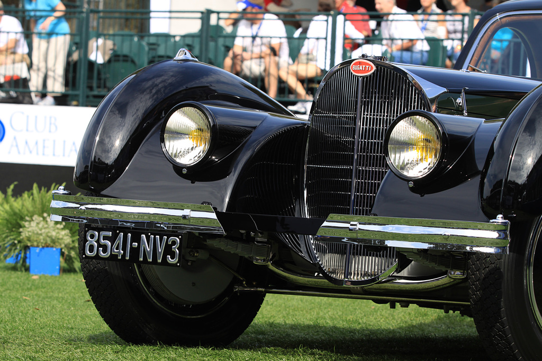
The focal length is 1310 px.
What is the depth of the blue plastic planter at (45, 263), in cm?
1256.2
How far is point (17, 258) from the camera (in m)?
12.914
